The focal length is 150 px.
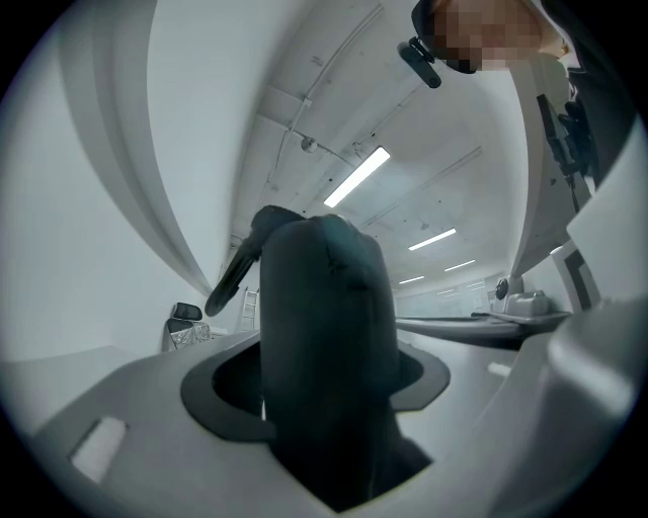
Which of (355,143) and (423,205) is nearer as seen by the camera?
(355,143)

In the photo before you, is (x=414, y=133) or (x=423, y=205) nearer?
(x=414, y=133)

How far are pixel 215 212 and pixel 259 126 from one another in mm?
1312

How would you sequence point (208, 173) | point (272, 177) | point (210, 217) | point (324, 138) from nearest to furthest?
point (208, 173)
point (210, 217)
point (324, 138)
point (272, 177)

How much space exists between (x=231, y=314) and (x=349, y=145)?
18.844 feet

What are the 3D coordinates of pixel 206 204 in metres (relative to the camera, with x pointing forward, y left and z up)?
(1.166, 1.065, 0.468)

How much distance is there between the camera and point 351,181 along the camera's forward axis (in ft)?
6.741

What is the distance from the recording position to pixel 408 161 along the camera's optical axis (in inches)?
88.81

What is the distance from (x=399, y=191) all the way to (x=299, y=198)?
85.81 inches

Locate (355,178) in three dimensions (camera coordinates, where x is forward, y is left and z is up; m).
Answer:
(2.001, -0.479, 1.097)

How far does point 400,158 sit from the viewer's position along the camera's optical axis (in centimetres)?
222.8

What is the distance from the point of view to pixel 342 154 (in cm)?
225.4

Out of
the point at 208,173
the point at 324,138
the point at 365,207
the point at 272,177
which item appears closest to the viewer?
the point at 208,173

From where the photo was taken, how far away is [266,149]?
6.433 ft

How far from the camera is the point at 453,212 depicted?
10.576 ft

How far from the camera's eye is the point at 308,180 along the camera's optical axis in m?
2.707

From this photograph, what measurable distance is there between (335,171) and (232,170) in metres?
1.752

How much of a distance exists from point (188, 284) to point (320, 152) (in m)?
2.805

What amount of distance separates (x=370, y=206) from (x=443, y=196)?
5.836 ft

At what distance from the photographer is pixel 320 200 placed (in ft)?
11.027

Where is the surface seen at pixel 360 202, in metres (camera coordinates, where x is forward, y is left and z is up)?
(3.371, -0.901, 1.229)

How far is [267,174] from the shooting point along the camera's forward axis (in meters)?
2.407

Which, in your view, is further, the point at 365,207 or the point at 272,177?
the point at 365,207
